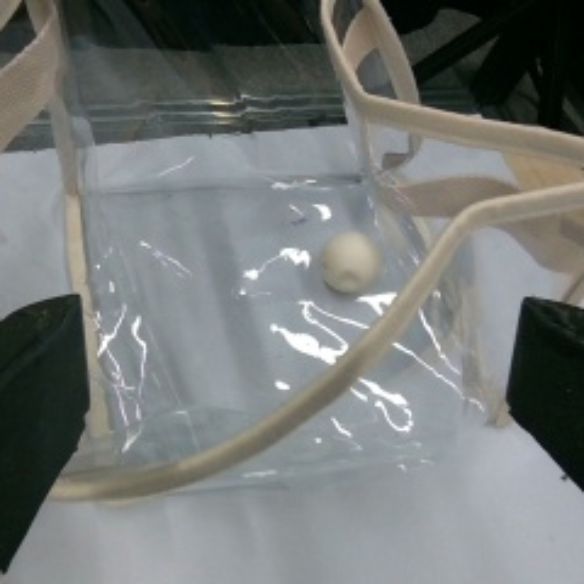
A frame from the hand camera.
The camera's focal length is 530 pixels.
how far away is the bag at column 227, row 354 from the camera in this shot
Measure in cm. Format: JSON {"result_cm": 32.7}
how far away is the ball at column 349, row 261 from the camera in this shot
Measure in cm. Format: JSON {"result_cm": 37.0}
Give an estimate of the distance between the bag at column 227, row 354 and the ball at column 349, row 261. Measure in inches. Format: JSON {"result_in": 4.4}
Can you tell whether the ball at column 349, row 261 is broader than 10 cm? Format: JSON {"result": false}
